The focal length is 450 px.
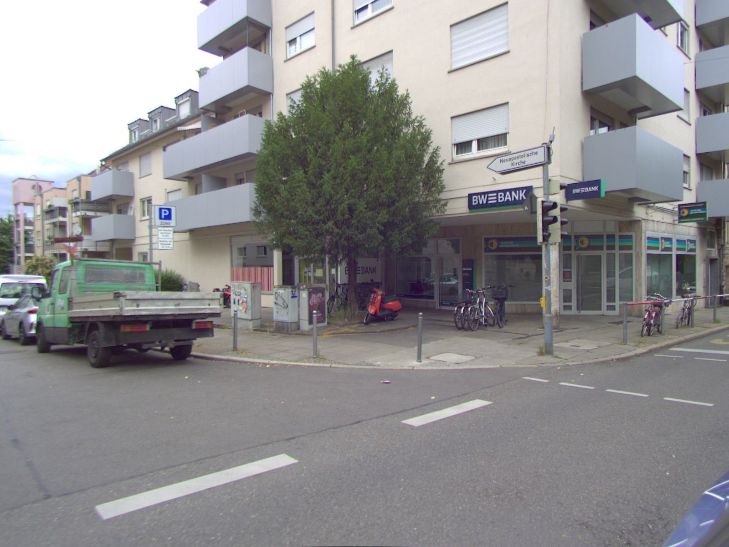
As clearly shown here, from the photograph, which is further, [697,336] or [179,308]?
[697,336]

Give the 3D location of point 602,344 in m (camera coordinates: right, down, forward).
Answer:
(5.21, 1.50, 10.00)

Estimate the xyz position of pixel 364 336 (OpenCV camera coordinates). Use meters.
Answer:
(-0.01, 1.53, 11.40)

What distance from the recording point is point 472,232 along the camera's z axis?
17.5 m

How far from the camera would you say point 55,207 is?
3856cm

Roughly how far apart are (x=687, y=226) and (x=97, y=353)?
22430 mm

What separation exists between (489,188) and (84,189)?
35156 mm

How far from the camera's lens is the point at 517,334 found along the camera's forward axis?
11.7 m

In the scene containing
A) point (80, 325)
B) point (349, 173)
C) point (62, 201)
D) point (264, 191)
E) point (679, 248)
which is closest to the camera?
point (80, 325)

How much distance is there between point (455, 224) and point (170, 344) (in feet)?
40.7

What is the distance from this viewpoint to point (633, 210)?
1579 cm

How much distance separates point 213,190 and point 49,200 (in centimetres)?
3095

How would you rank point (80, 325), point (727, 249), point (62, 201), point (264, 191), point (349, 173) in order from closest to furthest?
point (80, 325) → point (349, 173) → point (264, 191) → point (727, 249) → point (62, 201)

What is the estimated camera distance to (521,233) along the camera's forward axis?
17126 mm

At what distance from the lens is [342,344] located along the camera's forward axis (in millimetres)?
10241

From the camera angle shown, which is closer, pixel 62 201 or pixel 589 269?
pixel 589 269

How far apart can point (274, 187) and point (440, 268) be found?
8.63m

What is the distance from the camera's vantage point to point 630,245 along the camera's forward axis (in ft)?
54.7

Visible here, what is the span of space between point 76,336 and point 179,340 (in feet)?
7.80

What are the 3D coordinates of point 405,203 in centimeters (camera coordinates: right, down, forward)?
(111, -181, 1209)

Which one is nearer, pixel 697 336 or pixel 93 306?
pixel 93 306

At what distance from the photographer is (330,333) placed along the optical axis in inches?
474

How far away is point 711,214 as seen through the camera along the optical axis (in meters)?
20.9
